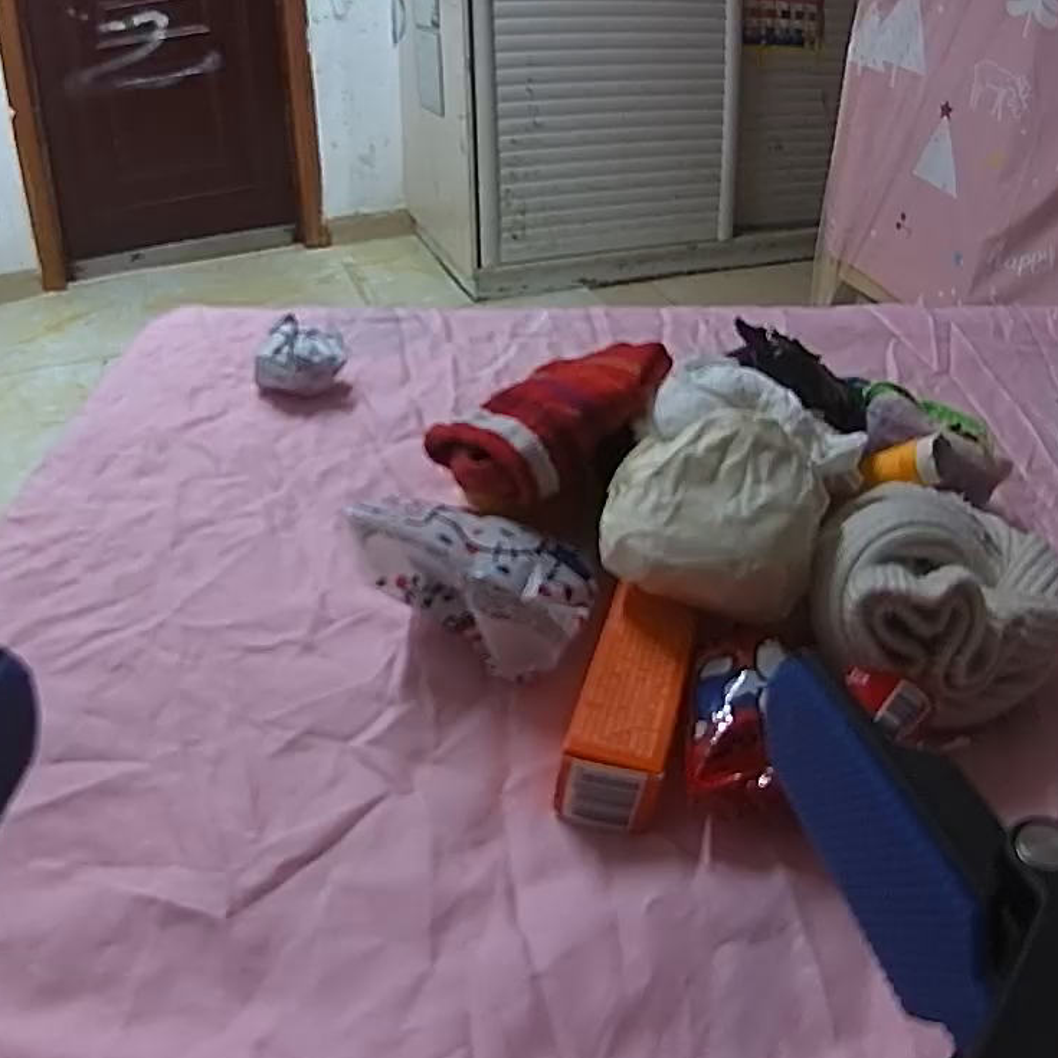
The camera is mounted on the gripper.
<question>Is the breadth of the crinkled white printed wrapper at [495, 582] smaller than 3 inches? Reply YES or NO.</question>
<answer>YES</answer>
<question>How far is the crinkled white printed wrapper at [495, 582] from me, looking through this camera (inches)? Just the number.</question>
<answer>8.6</answer>
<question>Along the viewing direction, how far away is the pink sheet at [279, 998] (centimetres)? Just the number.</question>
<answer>15.5</answer>
